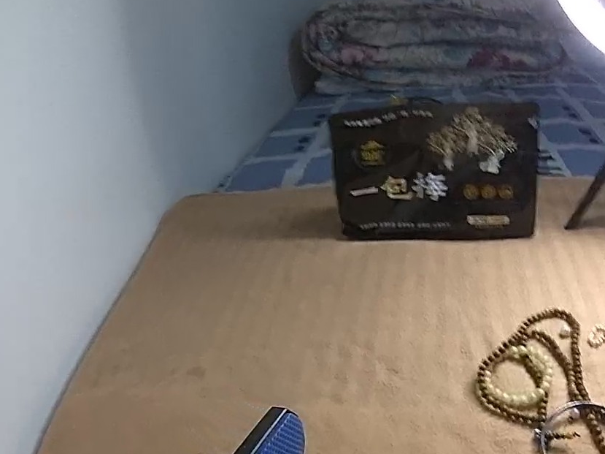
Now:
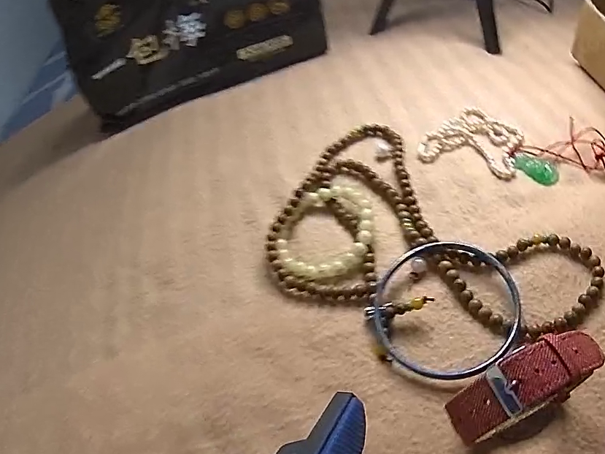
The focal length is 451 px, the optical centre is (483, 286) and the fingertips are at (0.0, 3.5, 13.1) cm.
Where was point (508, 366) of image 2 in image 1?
out of view
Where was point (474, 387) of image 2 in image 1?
out of view
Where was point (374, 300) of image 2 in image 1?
[542, 426]
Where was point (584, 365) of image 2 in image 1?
out of view
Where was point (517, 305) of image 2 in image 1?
out of view
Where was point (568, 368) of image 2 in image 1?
out of view
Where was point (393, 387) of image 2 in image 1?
out of view
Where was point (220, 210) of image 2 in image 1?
[443, 336]
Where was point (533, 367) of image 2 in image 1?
out of view
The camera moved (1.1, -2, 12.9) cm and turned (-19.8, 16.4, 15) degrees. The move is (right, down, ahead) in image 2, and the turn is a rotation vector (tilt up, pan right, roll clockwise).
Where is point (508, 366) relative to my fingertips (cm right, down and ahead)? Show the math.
Same point in image 1: out of view, so can't triangulate
Depth ≈ 14.9 cm
Right of the camera = (x - centre x) × depth / focal length = (508 - 483) × 14.9 / 451 = 0.8 cm
Down from the camera = (y - centre y) × depth / focal length = (366 - 286) × 14.9 / 451 = 2.6 cm
From the fingertips = (right, down, depth) - fingertips = (0.8, 2.6, 14.9) - (0.0, 3.5, 13.1) = (0.8, -0.9, 1.8) cm
Would the fingertips close on that exact spot? no
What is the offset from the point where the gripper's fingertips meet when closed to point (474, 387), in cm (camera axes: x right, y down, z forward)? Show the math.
Same point in image 1: out of view, so can't triangulate
Depth ≈ 15.2 cm
Right of the camera = (x - centre x) × depth / focal length = (474 - 483) × 15.2 / 451 = -0.3 cm
Down from the camera = (y - centre y) × depth / focal length = (387 - 286) × 15.2 / 451 = 3.4 cm
From the fingertips = (right, down, depth) - fingertips = (-0.3, 3.4, 15.2) - (0.0, 3.5, 13.1) = (-0.3, -0.1, 2.1) cm
Would the fingertips close on that exact spot? no
